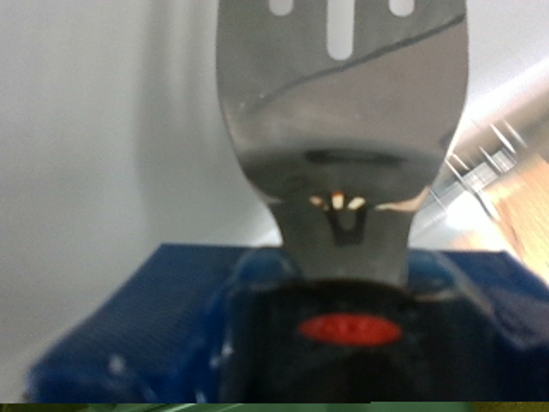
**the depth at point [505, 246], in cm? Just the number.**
41.9

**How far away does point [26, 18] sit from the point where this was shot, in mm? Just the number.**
148

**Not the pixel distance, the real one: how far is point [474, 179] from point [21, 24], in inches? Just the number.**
10.6

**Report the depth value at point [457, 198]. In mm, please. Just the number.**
341

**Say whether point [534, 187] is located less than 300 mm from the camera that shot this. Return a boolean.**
False

